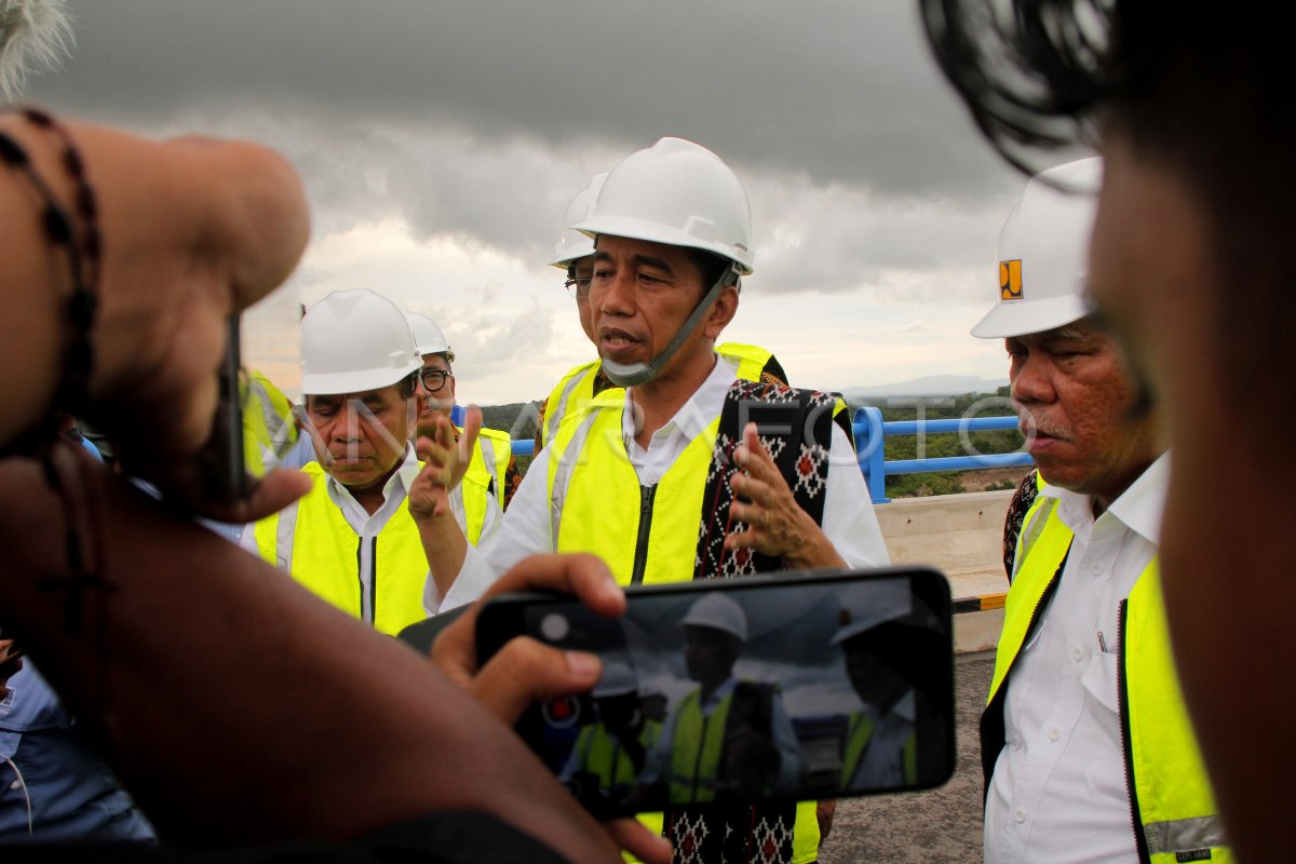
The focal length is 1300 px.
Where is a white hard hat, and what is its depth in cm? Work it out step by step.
Location: (1045, 253)
Edge pixels: (1016, 335), (1080, 160)
Apparent span = √((1080 − 1016)² + (335 − 160)²) = 186 px
Actual span ≈ 16.8 cm
Distance from the camera = focal length × actual span ÷ apparent span = 1300 × 16.8 ÷ 186 = 117.4 cm
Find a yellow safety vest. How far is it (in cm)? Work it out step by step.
Location: (589, 374)
Edge pixels: (544, 404), (770, 352)
Apparent span = √((770 − 544)² + (404 − 352)²) = 232 px
Actual span ≈ 32.4 cm
Distance from the camera = focal length × actual span ÷ apparent span = 1300 × 32.4 ÷ 232 = 181.6 cm
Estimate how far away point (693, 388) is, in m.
1.302
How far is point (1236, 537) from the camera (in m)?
0.553
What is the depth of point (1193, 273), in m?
0.556
